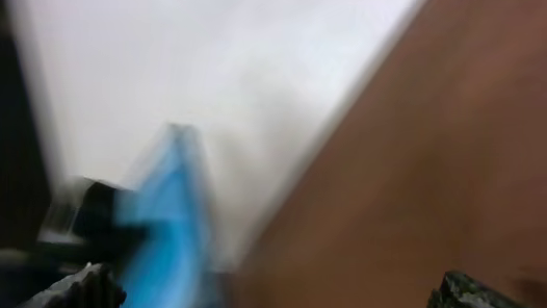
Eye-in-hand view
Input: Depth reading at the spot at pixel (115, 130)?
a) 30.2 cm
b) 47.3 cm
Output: b)
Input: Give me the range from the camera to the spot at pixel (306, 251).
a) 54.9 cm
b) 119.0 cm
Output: a)
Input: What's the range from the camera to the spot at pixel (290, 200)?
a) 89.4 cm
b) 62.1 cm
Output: b)
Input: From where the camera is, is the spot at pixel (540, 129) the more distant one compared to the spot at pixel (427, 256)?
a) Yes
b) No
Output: b)
